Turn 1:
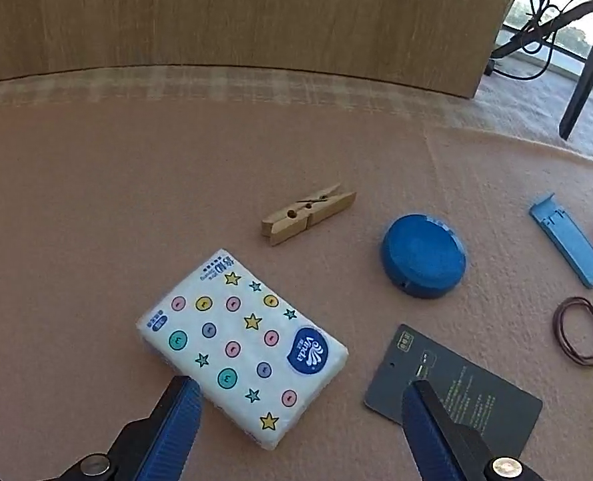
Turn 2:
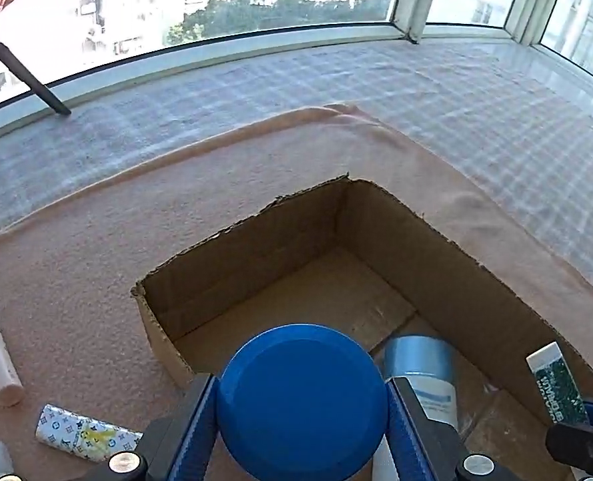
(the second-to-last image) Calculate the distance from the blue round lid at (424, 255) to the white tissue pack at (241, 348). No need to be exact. 10 centimeters
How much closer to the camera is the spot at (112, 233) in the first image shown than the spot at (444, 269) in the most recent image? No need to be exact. 8 centimeters
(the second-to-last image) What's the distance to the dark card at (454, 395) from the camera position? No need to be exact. 17 centimeters
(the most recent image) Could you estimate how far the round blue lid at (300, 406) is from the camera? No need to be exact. 10 centimeters
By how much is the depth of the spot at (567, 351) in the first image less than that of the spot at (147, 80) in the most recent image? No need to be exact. 31 centimeters
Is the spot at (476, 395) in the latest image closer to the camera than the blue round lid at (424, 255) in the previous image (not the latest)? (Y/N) N
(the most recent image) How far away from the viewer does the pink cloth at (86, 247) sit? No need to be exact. 29 centimeters
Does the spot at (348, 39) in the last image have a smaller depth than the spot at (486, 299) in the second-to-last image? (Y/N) N
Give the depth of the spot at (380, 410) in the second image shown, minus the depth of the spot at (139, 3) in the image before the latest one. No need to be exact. -16 centimeters
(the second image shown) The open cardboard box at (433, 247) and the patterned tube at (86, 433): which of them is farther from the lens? The open cardboard box
